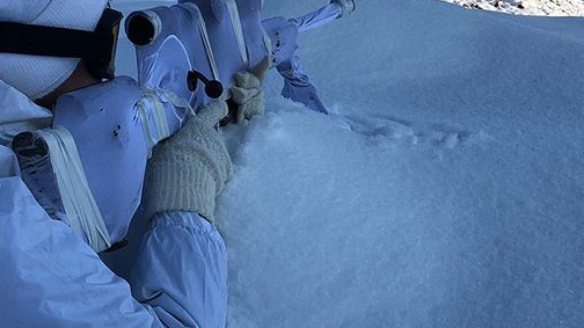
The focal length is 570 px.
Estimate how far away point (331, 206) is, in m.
0.97
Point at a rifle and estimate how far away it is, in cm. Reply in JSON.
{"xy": [158, 101], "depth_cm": 95.4}
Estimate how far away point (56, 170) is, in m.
0.70
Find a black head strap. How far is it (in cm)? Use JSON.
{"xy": [28, 36], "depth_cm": 71.2}
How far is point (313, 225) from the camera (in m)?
0.93
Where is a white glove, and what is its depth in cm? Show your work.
Position in the image: (189, 167)
Edges: (151, 217), (225, 102)
Span in the image = sqrt((225 - 151)**2 + (217 - 102)**2) = 137 px
True span ~ 21.5 cm
Distance = focal length * true span / span in the image = 570 * 21.5 / 137 = 89.5 cm
